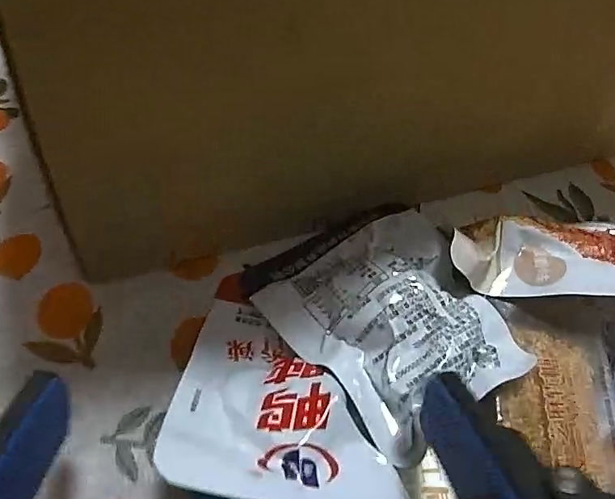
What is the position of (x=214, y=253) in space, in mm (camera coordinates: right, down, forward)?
(-33, 2, 175)

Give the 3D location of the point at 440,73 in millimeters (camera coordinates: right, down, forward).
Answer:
(42, -53, 142)

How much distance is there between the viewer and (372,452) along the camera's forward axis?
121 mm

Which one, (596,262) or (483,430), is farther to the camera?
(596,262)

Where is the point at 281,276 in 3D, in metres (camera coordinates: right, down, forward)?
(-0.009, 0.009, 0.168)

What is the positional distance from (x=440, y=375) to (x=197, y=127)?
0.086 metres

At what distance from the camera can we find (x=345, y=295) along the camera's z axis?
152 millimetres

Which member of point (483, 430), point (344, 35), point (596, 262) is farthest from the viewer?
point (596, 262)

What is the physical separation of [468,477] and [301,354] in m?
0.065

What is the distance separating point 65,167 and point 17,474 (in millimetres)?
77

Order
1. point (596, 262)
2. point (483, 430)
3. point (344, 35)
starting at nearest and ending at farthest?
point (483, 430) → point (344, 35) → point (596, 262)

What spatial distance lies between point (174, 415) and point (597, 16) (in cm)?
19.1

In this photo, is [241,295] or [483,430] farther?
[241,295]

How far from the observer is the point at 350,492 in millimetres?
108

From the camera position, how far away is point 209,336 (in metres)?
0.150

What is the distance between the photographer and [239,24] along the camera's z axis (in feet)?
0.338

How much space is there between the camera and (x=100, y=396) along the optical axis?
0.138 m

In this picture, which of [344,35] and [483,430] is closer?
[483,430]

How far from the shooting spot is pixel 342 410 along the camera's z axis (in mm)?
128

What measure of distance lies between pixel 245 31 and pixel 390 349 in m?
0.095

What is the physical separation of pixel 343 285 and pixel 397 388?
0.038 m

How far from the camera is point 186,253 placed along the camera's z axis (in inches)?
6.63

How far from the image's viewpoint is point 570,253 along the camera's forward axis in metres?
0.163
